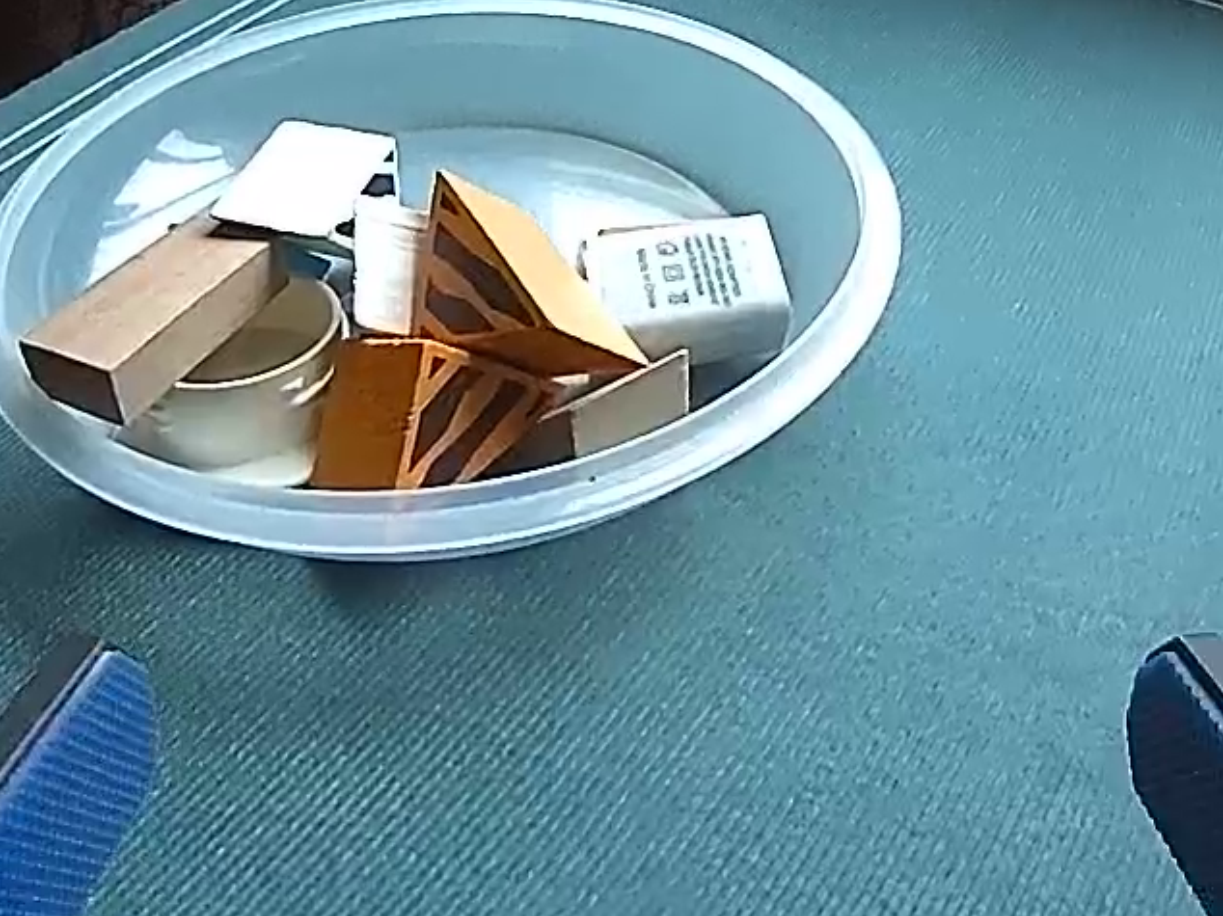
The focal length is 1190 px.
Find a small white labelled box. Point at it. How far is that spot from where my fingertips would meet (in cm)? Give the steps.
Where the fingertips would meet: pixel (658, 624), depth ≈ 12.9 cm
Small white labelled box: pixel (689, 276), depth ≈ 25.8 cm
Forward = object depth - fingertip depth = 25.8 - 12.9 = 12.9 cm
Right of the fingertips ≈ 0.8 cm
Down from the fingertips ≈ -4.1 cm
Distance = √(forward² + right² + down²) = √(12.9² + 0.8² + (-4.1)²) = 13.6 cm
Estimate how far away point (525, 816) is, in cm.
18.3
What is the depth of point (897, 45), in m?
0.413
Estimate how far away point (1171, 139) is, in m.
0.364
